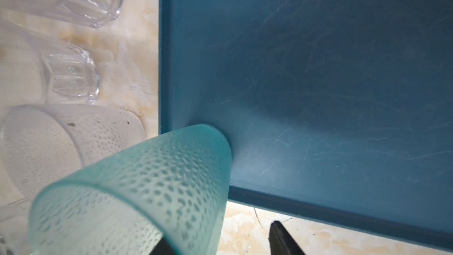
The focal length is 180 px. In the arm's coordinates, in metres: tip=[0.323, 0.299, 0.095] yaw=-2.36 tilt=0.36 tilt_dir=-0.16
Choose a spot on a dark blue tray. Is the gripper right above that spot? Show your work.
Dark blue tray: pixel (334, 76)
Going straight down, the gripper lands at: (227, 233)
Gap right in the image ≈ 0.068 m
Gap up in the image ≈ 0.084 m
Image right, in the arm's axes = (cos(yaw), sin(yaw)) = (cos(-2.36), sin(-2.36)) = (-0.710, -0.704)
Image up, in the arm's axes = (-sin(yaw), cos(yaw)) = (0.704, -0.710)
Move = gap right · image right + gap up · image up = 0.068 · (-0.710, -0.704) + 0.084 · (0.704, -0.710) = (0.011, -0.108) m
Target = tip + move = (0.323, 0.299) + (0.011, -0.108) = (0.334, 0.191) m
Distance to move = √(0.011² + (-0.108)²) = 0.109 m
Lined up (within 0.02 m)? 0.109 ≥ 0.02, so no
